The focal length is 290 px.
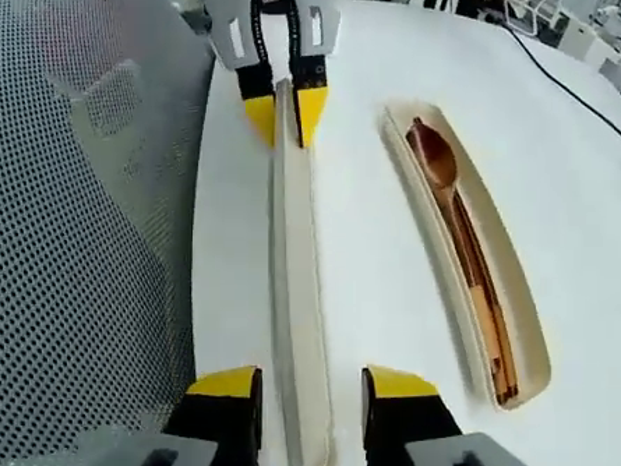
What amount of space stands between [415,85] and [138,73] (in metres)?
0.273

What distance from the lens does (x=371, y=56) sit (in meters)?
0.305

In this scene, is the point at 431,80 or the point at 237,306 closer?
the point at 237,306

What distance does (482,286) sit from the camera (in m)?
0.160

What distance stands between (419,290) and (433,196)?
2.61 inches

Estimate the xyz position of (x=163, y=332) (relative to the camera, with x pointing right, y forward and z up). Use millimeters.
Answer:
(-95, 167, -65)

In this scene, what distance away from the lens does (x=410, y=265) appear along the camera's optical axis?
178 millimetres

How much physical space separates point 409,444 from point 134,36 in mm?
314

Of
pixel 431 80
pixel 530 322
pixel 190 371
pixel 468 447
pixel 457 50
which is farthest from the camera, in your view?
pixel 457 50

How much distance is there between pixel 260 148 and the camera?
22.4 centimetres

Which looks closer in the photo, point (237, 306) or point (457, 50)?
point (237, 306)

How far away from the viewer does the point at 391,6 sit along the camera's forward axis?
42.7 centimetres

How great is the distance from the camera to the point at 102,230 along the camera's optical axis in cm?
14.5

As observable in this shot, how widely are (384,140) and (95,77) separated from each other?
0.758ft

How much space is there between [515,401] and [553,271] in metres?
0.117

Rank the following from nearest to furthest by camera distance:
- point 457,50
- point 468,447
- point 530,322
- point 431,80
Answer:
1. point 468,447
2. point 530,322
3. point 431,80
4. point 457,50

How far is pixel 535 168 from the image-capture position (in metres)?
0.231

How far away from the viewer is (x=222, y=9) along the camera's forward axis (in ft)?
0.427

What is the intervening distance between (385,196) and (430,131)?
0.066 m

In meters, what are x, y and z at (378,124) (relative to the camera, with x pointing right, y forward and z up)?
(0.060, 0.240, 0.094)

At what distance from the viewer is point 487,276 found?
0.536 ft

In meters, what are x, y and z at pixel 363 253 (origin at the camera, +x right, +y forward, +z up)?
(0.033, 0.182, -0.012)

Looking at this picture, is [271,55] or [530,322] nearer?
[530,322]
